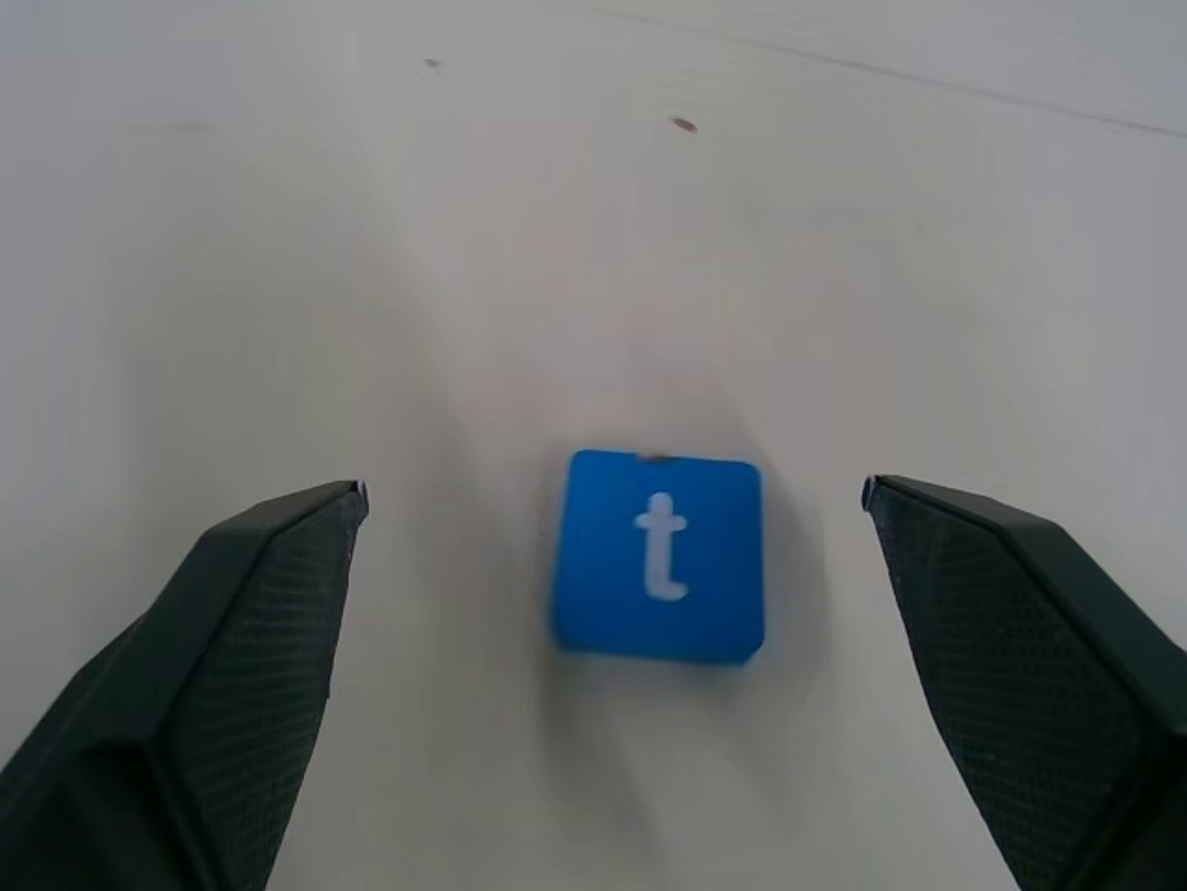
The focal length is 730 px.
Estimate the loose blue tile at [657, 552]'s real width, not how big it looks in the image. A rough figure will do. 3 centimeters
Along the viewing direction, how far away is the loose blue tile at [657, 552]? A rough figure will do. 11 centimeters
